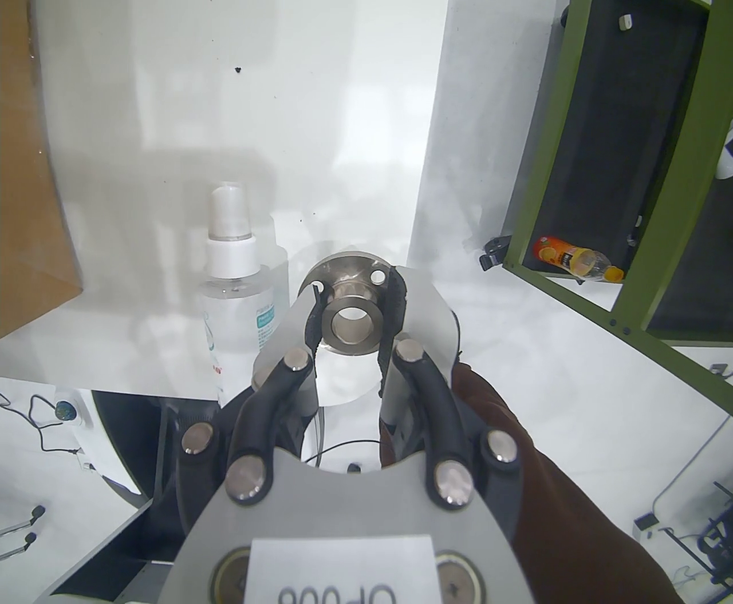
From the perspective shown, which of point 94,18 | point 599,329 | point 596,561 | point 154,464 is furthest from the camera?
point 599,329

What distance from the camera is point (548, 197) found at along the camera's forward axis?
0.606m

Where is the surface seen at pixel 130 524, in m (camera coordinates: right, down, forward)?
(-0.481, 0.505, 0.534)

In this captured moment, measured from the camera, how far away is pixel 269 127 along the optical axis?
14.0 cm

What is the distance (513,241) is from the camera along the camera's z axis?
663 millimetres

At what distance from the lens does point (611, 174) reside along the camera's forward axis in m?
0.597

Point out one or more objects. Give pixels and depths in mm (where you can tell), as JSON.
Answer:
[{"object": "green-framed cart", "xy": [600, 170], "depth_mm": 593}, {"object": "clear spray bottle", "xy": [232, 285]}, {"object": "orange drink bottle", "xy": [571, 261], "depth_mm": 571}, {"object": "steel flange ring", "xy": [349, 321]}]

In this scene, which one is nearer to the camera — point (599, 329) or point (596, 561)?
point (596, 561)

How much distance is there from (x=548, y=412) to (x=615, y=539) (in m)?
0.873

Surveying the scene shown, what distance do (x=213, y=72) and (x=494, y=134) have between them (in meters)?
0.731

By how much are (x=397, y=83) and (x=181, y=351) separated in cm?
21.4

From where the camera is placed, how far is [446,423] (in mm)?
67

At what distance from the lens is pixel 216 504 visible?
5.3 cm

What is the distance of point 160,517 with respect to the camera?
0.560 metres

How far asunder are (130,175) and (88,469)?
5.301 feet

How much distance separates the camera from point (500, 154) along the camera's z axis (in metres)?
0.679

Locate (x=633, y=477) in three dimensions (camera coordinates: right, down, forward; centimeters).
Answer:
(145.7, 98.2, 125.8)
